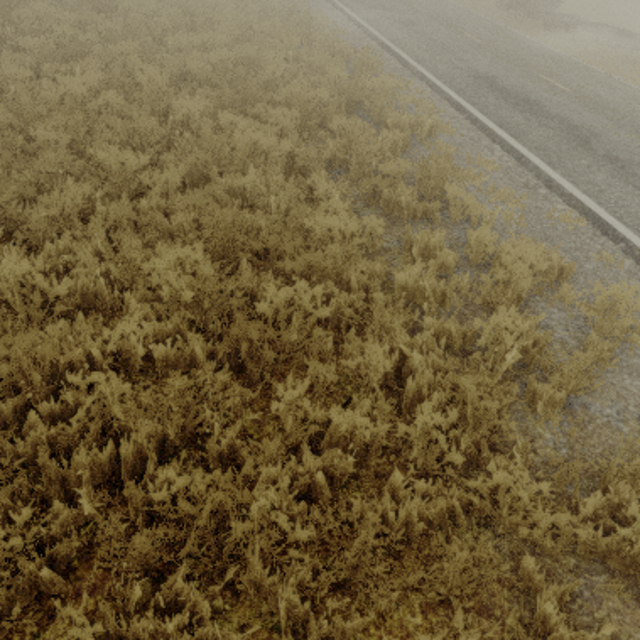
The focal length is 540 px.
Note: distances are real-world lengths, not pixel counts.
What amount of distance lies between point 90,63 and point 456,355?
8.67 metres

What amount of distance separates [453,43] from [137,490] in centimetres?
1648

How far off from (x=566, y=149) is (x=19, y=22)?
1164 cm

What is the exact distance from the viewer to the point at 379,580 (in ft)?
11.7

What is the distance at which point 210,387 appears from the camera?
4.22m

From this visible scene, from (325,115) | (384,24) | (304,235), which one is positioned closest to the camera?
(304,235)

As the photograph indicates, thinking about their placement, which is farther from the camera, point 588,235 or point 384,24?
point 384,24

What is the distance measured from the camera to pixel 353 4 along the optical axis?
19.5 meters

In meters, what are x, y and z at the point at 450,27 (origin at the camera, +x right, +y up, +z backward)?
(4.69, 10.52, -17.81)

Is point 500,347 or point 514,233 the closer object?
point 500,347

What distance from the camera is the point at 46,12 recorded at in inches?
475

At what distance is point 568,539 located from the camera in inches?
148

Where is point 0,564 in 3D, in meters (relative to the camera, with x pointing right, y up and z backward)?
(-1.76, -1.32, -3.39)

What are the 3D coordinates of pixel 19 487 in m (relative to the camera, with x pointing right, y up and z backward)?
(-1.93, -1.04, -3.84)

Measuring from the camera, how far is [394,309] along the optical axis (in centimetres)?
516

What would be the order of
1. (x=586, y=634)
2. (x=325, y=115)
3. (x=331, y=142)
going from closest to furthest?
1. (x=586, y=634)
2. (x=331, y=142)
3. (x=325, y=115)

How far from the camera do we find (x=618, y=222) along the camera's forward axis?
7.50 metres

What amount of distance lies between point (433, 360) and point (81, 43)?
9.69 m

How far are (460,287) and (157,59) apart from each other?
829 cm

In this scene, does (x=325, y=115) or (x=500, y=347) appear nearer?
(x=500, y=347)

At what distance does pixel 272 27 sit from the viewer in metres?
13.5

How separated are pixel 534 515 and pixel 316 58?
10521 millimetres

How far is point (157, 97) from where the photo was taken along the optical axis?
8606mm
